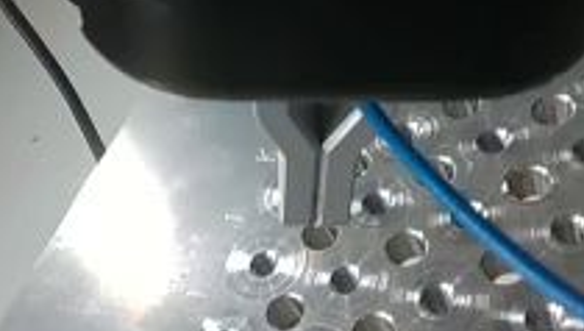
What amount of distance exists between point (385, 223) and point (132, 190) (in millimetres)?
70

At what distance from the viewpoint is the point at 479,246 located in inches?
6.76

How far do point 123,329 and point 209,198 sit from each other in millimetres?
38

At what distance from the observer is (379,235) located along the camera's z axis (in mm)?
181

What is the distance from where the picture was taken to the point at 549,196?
17.3cm

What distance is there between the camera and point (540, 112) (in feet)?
0.613

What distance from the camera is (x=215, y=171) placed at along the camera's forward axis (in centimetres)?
21.0

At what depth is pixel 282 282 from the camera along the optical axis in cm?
18.2

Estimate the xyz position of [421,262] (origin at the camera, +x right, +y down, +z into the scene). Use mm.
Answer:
(26, 20, 174)

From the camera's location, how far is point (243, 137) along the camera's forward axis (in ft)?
0.704

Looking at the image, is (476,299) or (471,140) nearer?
(476,299)

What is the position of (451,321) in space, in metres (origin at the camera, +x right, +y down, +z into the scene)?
(0.031, 0.030, 0.164)

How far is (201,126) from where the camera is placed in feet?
0.729

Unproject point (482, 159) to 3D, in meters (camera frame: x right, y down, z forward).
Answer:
(0.041, -0.001, 0.184)

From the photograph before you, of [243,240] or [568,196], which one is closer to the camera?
[568,196]

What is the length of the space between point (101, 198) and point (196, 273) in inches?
1.60

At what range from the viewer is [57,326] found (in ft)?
0.639

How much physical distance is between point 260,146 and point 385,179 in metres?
0.036

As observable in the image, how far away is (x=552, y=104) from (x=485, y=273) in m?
0.044
